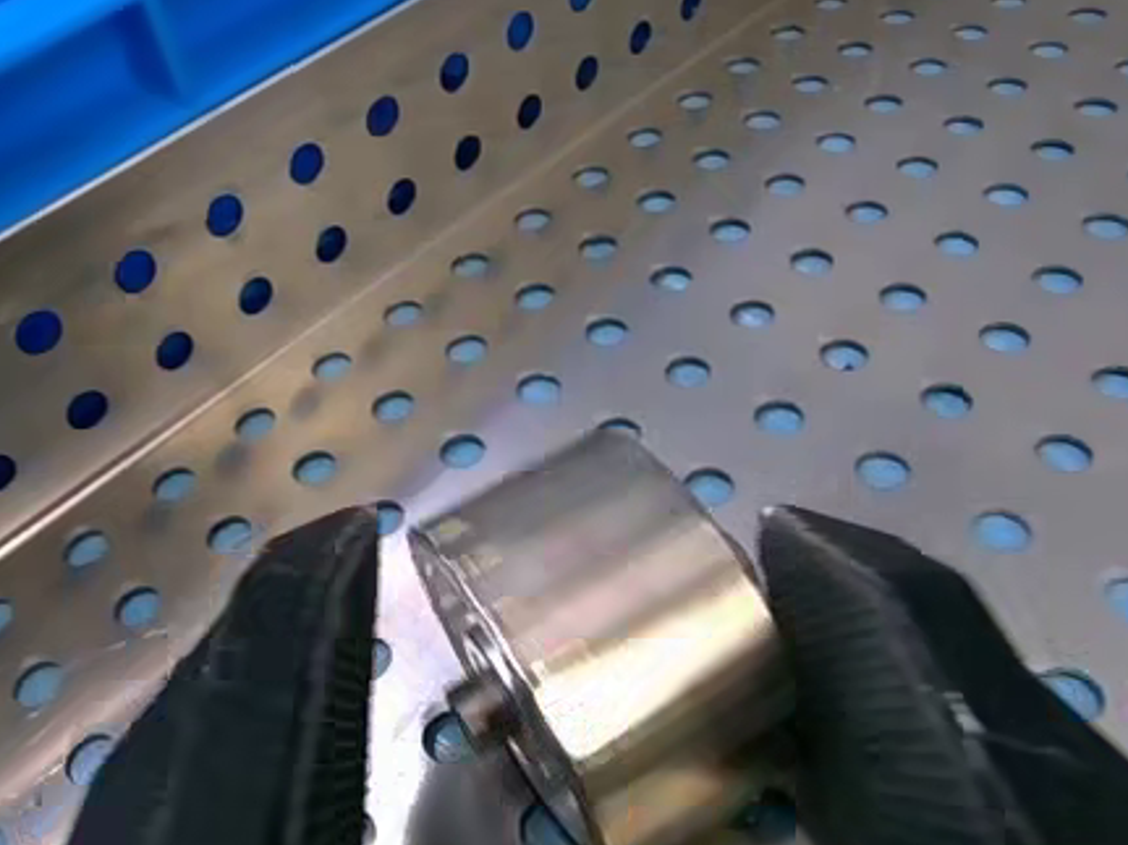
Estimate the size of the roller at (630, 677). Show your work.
Physical span ≈ 3.8 cm
Edges: (505, 480), (721, 820)
Apparent span = sqrt((721 - 505)^2 + (820 - 480)^2) = 403 px
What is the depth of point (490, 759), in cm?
11.0
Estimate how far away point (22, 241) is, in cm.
12.6
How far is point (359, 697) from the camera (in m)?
0.09
